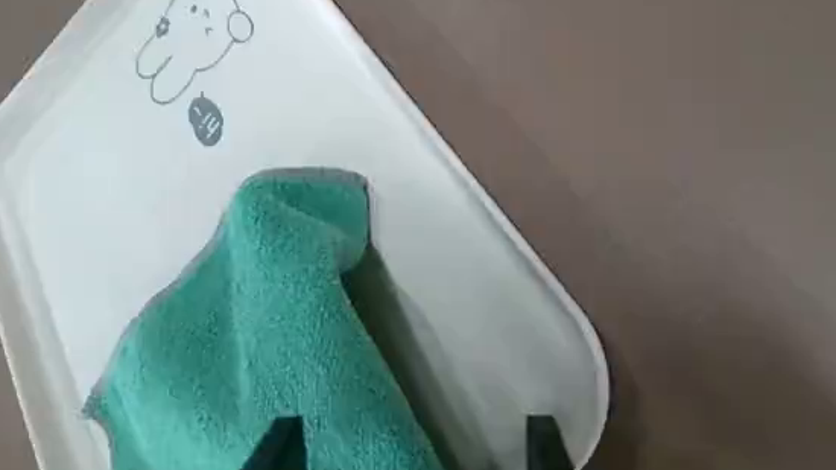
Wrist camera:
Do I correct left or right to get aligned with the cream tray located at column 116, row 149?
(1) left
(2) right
1
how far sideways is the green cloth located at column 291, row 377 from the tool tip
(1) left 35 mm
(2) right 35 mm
1
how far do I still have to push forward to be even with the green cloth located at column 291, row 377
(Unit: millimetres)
6 mm
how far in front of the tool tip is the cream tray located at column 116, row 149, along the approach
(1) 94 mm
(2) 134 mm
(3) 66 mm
2
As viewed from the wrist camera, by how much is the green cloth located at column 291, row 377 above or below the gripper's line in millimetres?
Up 13 mm
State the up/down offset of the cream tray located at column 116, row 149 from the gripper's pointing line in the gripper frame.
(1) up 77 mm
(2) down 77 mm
1
